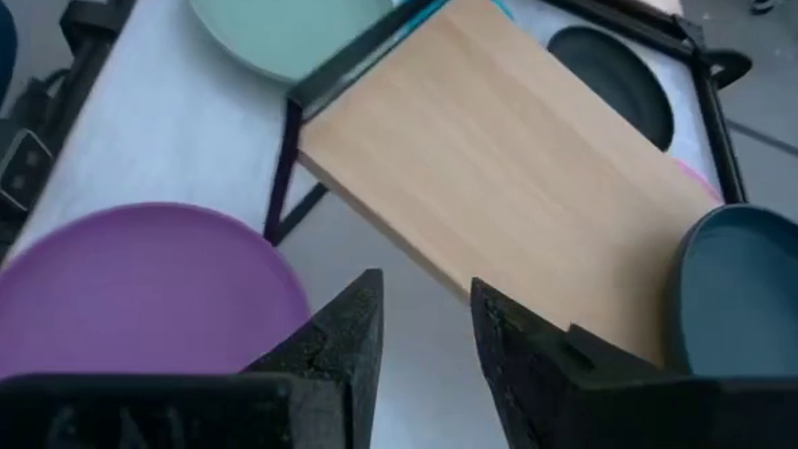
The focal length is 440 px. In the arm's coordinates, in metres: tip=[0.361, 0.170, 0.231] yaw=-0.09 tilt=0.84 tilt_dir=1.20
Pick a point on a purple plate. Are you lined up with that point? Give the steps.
Purple plate: at (124, 295)
Going straight down, the gripper lands at: (301, 364)
Offset right in the image ~ -0.120 m
Offset up in the image ~ 0.036 m
Image right, in the arm's axes = (cos(yaw), sin(yaw)) = (cos(-0.09), sin(-0.09)) = (0.996, -0.090)
Image up, in the arm's axes = (-sin(yaw), cos(yaw)) = (0.090, 0.996)
Move = offset right * image right + offset up * image up = -0.120 * (0.996, -0.090) + 0.036 * (0.090, 0.996) = (-0.116, 0.047) m
New position = tip + move = (0.361, 0.170) + (-0.116, 0.047) = (0.245, 0.217) m
Distance to move = sqrt((-0.116)**2 + 0.047**2) = 0.125 m
Lined up (within 0.02 m)? 0.125 >= 0.02, so no
